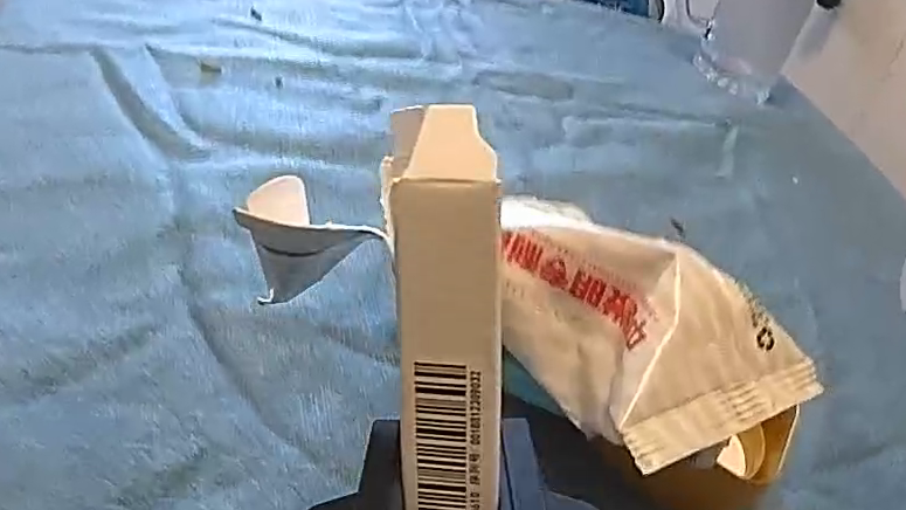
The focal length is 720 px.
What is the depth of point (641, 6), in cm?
99.2
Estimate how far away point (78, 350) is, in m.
0.206
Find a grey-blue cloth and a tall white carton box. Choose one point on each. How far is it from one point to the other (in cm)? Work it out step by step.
Grey-blue cloth: at (48, 319), depth ≈ 21.0 cm
Tall white carton box: at (445, 366), depth ≈ 9.4 cm
Gap in the image plane ≈ 13.2 cm
Depth gap = 21.0 − 9.4 = 11.6 cm
Straight-line distance = √(gap in the image plane² + depth gap²) = √(13.2² + 11.6²) = 17.6 cm
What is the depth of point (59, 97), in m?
0.305
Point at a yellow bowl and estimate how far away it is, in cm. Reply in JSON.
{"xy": [726, 471], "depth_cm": 20.6}
